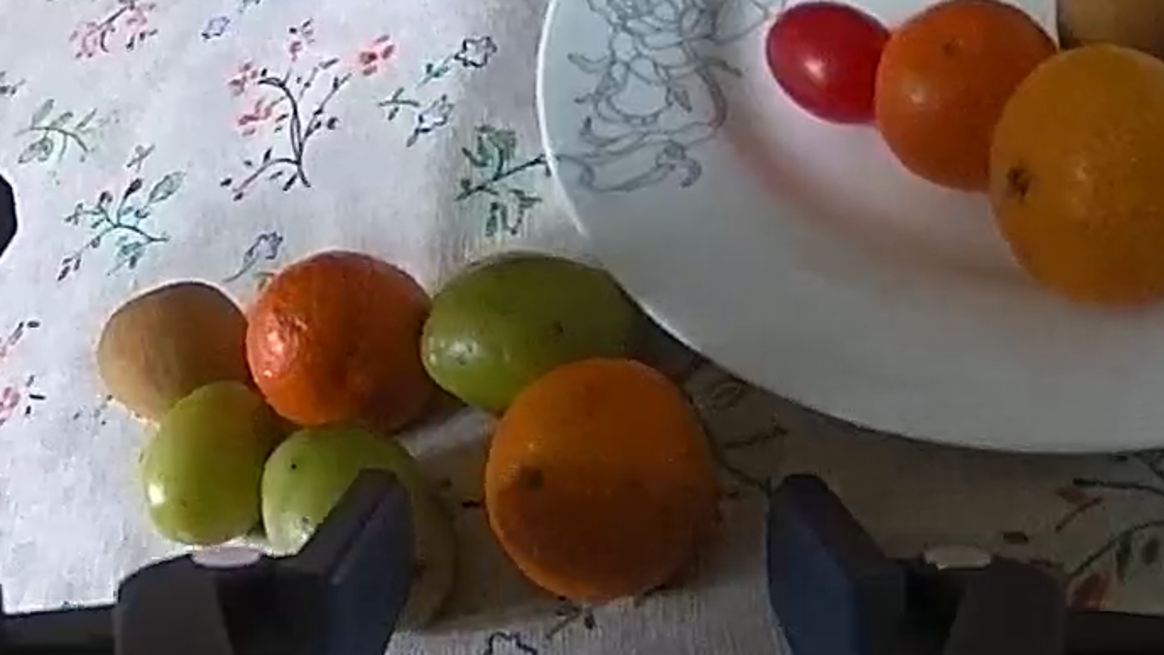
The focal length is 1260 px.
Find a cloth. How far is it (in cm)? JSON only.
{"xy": [282, 81], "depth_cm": 30.2}
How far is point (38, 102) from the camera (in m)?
0.352
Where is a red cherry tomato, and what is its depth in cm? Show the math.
Position in the image: (818, 43)
Edge pixels: (812, 114), (833, 3)
Span in pixels = √((833 − 812)² + (114 − 3)²) = 113 px
Physical span ≈ 1.9 cm
Distance from the camera = focal length × physical span ÷ span in pixels = 1260 × 1.9 ÷ 113 = 21.2 cm
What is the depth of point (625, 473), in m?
0.163
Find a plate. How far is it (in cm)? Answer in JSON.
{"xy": [865, 294], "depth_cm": 18.1}
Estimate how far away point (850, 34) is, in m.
0.204
